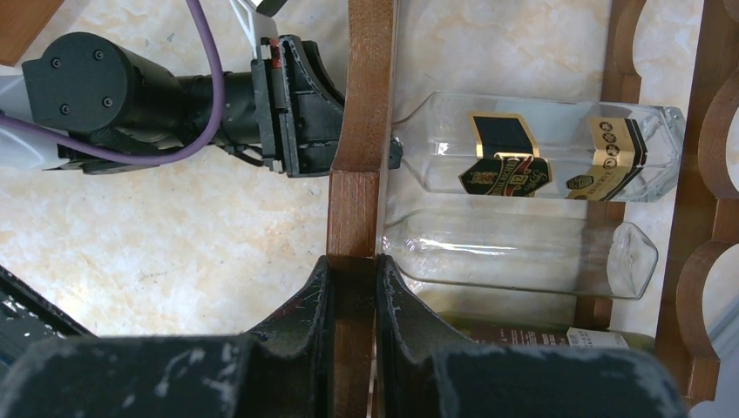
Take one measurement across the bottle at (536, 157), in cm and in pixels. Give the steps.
Real size ≈ 7.1 cm
Endpoints: (534, 195), (540, 100)
Size in pixels = √((540 − 534)² + (195 − 100)²) = 95 px
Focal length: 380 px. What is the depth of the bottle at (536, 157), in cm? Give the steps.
Distance from the camera = focal length × real size / size in pixels = 380 × 7.1 / 95 = 28.4 cm
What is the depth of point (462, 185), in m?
0.290
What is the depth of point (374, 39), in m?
0.127
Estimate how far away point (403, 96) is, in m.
0.365
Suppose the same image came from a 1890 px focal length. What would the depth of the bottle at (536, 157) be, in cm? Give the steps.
Distance from the camera = focal length × real size / size in pixels = 1890 × 7.1 / 95 = 141.3 cm
